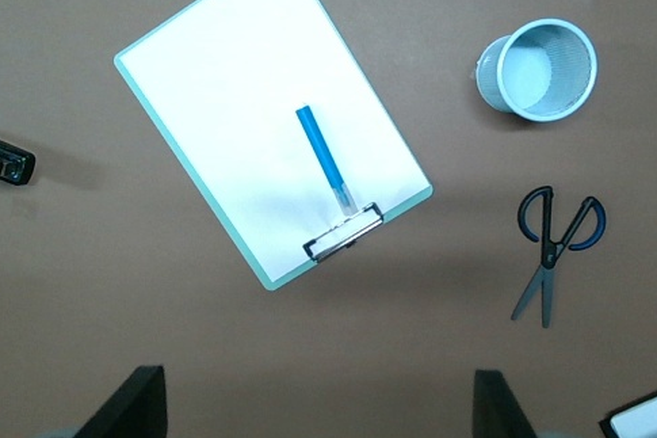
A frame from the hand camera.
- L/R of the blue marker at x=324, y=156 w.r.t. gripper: left
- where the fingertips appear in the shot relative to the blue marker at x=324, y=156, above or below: below
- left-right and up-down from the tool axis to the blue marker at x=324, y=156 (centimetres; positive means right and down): (-2.3, -5.1)
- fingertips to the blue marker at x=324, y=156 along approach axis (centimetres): 40.5
